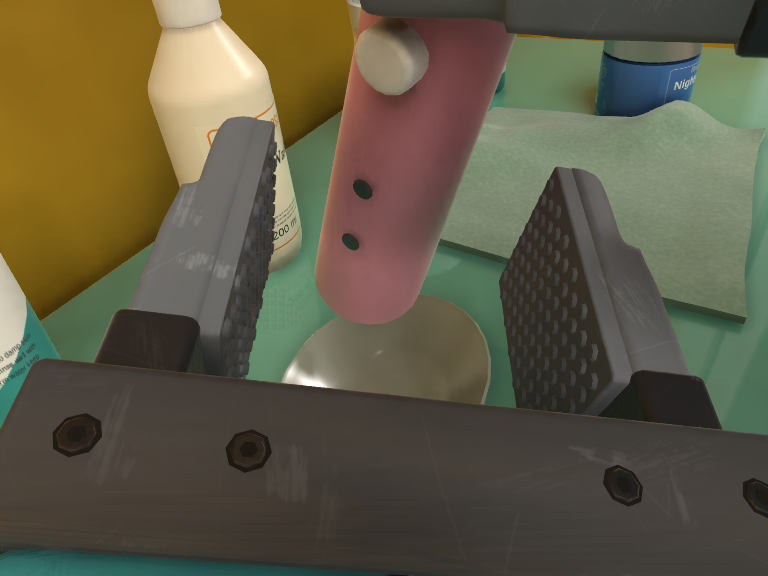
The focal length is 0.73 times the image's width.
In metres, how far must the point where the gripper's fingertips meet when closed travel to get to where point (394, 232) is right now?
0.008

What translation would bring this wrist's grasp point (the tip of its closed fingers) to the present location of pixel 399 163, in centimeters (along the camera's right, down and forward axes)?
(-0.1, -0.8, -1.2)

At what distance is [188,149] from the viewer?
0.26m

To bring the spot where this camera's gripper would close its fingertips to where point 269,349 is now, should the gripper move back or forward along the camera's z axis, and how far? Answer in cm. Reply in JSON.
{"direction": "forward", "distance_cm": 13.3}

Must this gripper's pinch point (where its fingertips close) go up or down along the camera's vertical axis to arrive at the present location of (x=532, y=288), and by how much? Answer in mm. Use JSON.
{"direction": "down", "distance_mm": 18}

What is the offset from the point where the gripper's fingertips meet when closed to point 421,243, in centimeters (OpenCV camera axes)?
(0.5, 0.6, 1.4)

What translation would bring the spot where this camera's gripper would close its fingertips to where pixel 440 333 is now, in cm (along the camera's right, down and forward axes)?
(2.0, 3.7, 11.2)

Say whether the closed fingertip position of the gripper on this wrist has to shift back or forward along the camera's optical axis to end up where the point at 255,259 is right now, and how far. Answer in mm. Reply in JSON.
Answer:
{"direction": "back", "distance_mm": 23}

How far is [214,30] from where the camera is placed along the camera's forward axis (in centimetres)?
24.6

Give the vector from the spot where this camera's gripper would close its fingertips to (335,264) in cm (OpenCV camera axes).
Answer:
(-1.7, 1.1, 2.8)

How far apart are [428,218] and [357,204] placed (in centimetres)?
1.7

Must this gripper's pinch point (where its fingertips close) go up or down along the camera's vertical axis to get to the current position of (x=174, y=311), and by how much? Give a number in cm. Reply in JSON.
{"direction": "down", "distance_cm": 2.1}

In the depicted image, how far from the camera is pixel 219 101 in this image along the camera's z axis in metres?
0.25

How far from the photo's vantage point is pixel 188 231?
0.09 m

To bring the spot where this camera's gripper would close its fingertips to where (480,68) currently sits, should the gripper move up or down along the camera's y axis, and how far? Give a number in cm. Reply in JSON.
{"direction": "up", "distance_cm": 2.1}

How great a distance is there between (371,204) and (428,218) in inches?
0.57

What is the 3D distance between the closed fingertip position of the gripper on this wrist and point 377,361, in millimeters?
124

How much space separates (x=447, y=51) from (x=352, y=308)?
90 mm

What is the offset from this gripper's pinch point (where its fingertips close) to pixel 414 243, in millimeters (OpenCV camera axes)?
(4, 6, 12)

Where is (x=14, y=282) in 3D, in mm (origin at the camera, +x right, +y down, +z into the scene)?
(-127, -2, 195)
